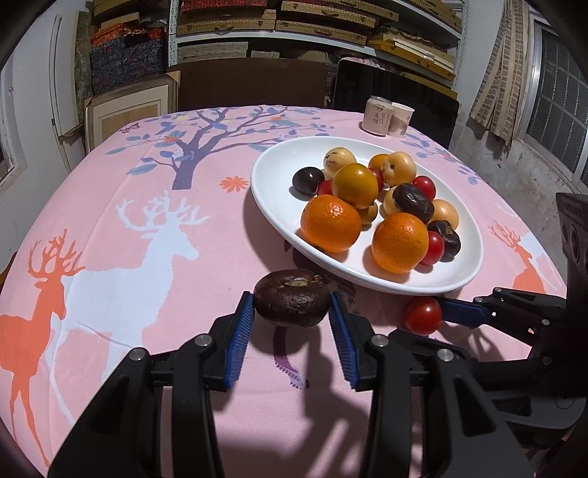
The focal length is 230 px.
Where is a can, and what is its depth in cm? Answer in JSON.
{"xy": [377, 116], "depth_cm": 42.7}
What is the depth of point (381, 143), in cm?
42.8
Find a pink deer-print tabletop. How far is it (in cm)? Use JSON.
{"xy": [121, 235], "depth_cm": 17.0}
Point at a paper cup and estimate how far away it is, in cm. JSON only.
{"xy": [401, 118], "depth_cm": 44.2}
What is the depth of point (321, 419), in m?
0.099
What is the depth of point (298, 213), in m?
0.207
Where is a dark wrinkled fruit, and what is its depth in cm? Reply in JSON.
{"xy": [291, 302], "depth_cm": 10.8}
